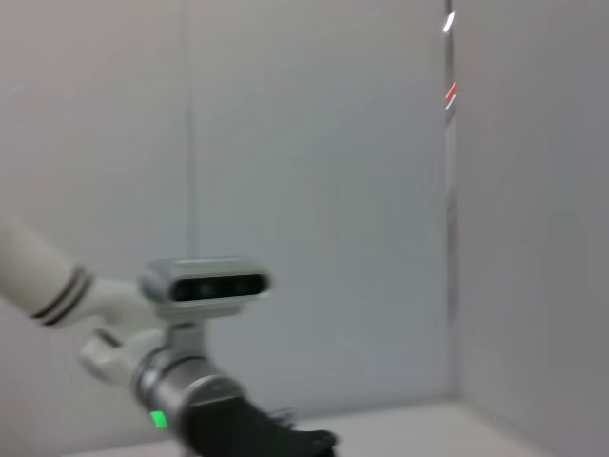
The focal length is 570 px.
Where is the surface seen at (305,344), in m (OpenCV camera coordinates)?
(-0.008, 0.175, 0.882)

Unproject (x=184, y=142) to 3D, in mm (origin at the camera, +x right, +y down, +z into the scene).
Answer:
(-179, -124, 816)

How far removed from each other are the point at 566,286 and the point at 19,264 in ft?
2.003

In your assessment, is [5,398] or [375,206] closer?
[5,398]

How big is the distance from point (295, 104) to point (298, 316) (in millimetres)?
321

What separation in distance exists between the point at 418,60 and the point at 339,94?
147mm

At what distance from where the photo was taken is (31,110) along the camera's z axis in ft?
2.479

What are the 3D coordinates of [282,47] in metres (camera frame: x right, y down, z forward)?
(-0.043, -0.269, 0.853)

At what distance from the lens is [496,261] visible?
84.1cm

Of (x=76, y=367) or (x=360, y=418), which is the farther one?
(x=360, y=418)

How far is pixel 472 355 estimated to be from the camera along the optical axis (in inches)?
34.97

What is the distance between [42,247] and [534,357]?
0.617 metres

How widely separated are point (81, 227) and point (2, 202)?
9.9 centimetres

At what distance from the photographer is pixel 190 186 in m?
0.821

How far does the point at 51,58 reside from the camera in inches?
29.95

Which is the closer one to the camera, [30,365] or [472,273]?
[30,365]

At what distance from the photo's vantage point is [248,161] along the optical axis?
845mm

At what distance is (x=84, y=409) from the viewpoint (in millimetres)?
779

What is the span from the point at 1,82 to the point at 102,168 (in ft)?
0.525

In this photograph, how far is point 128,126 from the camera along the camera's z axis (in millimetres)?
793

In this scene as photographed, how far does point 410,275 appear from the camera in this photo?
3.054 ft
